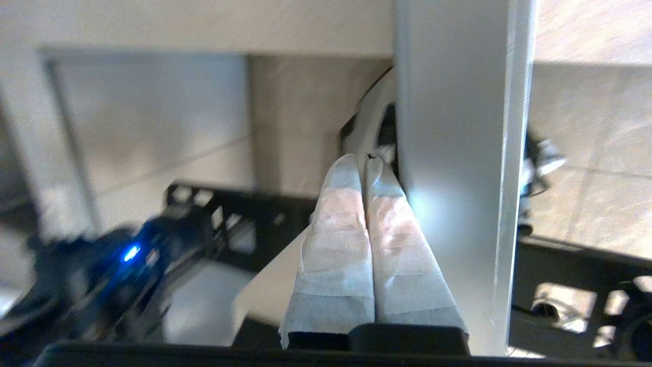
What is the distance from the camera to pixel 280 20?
37.1 centimetres

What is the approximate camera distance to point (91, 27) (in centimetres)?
48.0

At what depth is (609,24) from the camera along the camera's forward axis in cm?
27.5

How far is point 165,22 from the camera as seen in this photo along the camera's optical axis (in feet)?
1.408

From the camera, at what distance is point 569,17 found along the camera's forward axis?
0.281 metres

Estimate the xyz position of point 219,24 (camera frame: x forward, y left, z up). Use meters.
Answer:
(0.400, 0.137, 0.198)

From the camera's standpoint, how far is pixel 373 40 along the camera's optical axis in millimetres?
344

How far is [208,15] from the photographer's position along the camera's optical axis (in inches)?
15.81

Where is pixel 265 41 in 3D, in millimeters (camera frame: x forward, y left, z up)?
(388, 78, 171)

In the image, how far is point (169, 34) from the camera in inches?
17.08

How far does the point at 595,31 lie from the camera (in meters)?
0.279
